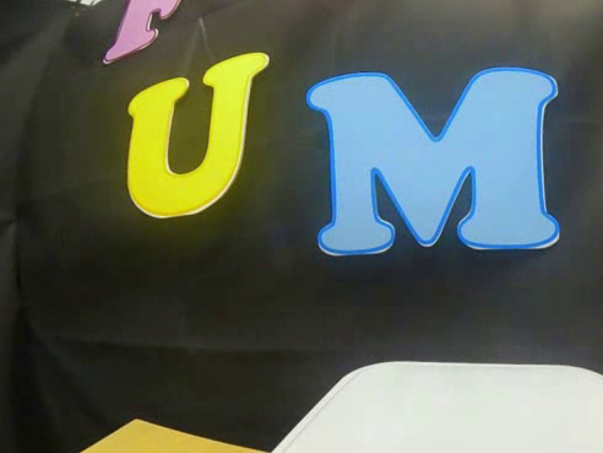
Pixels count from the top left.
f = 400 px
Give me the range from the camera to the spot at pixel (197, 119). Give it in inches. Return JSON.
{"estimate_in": 25.0}
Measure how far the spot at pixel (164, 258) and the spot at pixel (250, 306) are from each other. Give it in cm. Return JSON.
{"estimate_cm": 19.2}
